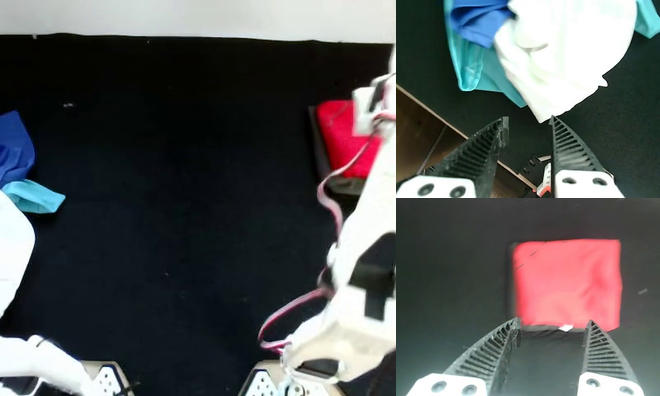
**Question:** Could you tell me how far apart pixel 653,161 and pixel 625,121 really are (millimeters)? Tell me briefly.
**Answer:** Approximately 77 mm.

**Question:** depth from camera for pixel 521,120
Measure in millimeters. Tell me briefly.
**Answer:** Depth: 331 mm.

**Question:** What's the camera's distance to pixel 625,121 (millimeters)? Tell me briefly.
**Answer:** Somewhere near 306 mm.

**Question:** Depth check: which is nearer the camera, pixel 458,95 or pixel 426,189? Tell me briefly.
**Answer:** That's pixel 426,189.

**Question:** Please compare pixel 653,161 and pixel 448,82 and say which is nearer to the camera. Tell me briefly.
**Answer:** Pixel 653,161 is the nearer one.

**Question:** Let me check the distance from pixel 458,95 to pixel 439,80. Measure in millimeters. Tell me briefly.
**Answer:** Somewhere around 56 mm.

